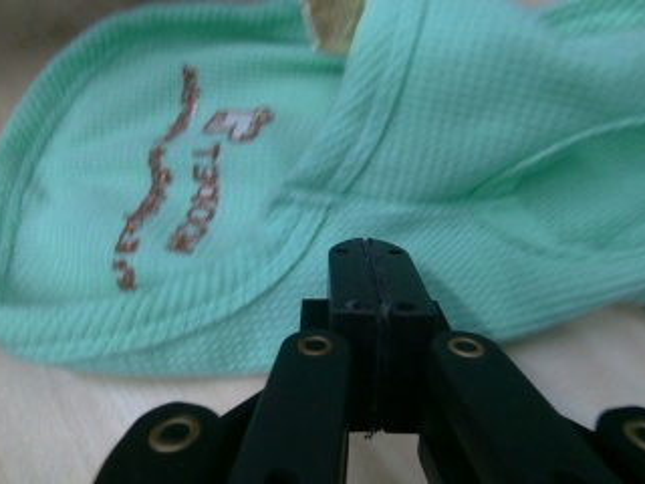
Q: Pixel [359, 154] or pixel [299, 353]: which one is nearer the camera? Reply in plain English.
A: Pixel [299, 353] is in front.
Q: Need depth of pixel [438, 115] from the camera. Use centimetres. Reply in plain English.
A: Roughly 10.0 cm.
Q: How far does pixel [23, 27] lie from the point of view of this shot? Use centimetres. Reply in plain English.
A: Estimated at 20.1 cm.
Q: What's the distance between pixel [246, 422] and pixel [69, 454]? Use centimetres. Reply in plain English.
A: Just about 8.5 cm.
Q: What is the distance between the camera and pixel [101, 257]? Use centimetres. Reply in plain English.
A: Depth: 11.1 cm.
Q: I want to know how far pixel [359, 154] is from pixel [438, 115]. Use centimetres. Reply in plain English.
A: Straight line: 2.0 cm.
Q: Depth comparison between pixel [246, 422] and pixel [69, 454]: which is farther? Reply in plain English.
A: Pixel [69, 454] is more distant.
